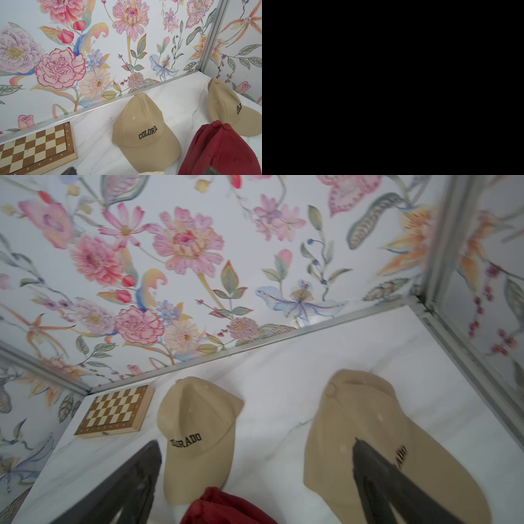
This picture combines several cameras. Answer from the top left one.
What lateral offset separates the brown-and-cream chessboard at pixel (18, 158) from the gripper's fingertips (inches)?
Close to 12.6 inches to the left.

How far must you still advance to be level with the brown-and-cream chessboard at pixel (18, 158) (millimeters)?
175 millimeters or so.

